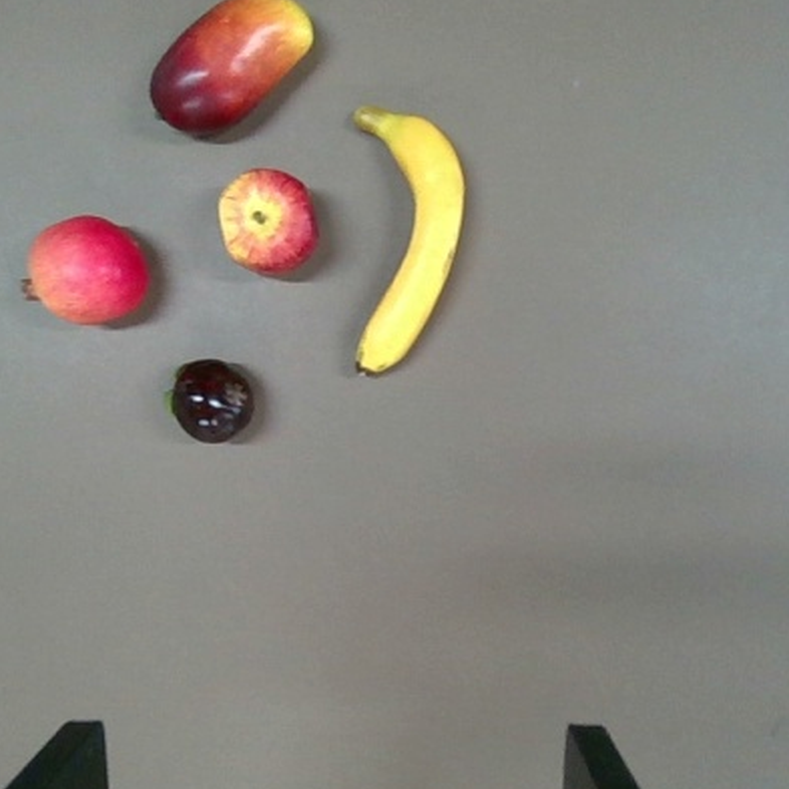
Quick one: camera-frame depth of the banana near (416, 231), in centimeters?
55.1 cm.
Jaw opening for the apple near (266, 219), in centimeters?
6.3 cm.
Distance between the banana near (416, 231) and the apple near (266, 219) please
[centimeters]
10.6 cm.
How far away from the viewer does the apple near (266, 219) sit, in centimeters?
52.0 cm.
